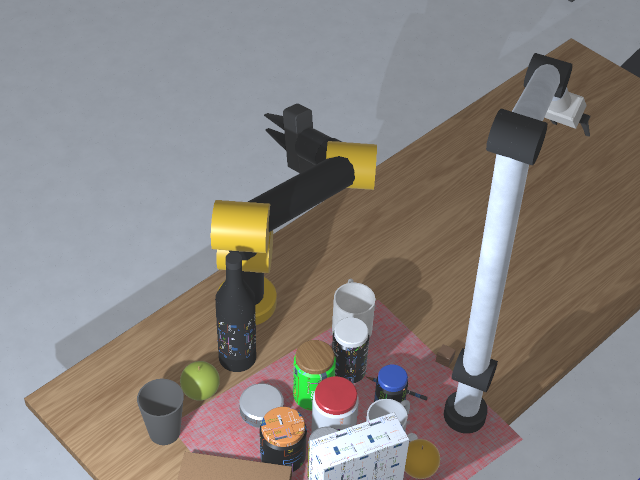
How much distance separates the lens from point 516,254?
2.512 metres

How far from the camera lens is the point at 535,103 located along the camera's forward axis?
169.6 cm

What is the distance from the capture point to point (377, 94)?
389.0 centimetres

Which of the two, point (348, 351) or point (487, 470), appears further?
point (487, 470)

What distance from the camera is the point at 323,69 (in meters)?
3.972

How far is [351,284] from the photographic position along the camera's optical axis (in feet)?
7.575

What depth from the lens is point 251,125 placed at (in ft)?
12.348

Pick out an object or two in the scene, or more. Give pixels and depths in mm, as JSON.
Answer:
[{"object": "mug", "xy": [354, 303], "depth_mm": 2354}, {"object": "cup", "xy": [160, 404], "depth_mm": 2161}]

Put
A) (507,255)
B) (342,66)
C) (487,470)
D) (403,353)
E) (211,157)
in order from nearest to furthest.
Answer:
(507,255) → (403,353) → (487,470) → (211,157) → (342,66)

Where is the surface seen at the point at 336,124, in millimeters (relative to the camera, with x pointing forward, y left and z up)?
(3779, -55, 384)

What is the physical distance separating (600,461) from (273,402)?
1131mm

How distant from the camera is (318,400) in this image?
2.066 meters

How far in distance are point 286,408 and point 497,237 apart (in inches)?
22.69

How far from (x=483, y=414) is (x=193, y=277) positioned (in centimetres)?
133.8

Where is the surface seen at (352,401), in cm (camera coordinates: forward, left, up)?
(206.7, -5.9, -29.3)

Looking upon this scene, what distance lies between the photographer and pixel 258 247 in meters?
2.115

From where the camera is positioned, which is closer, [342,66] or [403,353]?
[403,353]

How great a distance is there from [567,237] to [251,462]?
92.1 centimetres
